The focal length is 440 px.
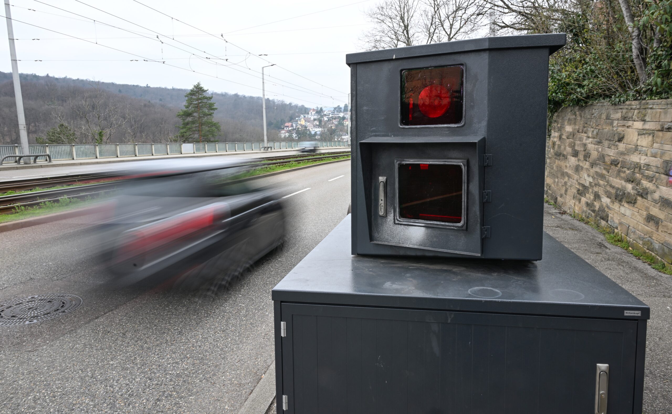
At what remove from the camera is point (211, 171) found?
6.25 metres

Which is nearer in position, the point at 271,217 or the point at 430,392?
the point at 430,392

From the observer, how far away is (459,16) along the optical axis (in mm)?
28031

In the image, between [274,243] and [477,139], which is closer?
[477,139]

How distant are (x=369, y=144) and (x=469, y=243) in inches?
31.0

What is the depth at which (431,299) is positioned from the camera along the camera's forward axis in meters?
2.16

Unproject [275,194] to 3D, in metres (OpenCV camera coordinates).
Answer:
(-1.01, -0.21, 7.38)

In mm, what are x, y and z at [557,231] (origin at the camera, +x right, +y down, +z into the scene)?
(4166, 461, 8281)

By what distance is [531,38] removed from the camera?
2.23 m

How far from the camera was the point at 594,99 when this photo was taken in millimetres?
9484

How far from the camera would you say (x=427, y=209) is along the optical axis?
99.1 inches

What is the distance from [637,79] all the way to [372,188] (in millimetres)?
8430

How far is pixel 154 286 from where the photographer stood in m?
5.66

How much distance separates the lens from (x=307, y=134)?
250 ft

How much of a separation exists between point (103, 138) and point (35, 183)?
122 ft

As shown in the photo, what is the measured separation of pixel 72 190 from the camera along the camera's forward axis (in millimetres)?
14250

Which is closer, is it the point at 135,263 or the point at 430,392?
the point at 430,392

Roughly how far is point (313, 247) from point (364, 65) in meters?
5.44

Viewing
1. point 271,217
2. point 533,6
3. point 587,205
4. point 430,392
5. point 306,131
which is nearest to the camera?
point 430,392

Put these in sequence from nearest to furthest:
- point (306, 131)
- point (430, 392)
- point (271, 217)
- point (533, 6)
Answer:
point (430, 392), point (271, 217), point (533, 6), point (306, 131)

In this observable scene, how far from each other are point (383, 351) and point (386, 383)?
0.17 m

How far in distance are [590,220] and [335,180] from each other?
1212cm

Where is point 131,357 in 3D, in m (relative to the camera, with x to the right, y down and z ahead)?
(-1.80, 1.32, 3.89)
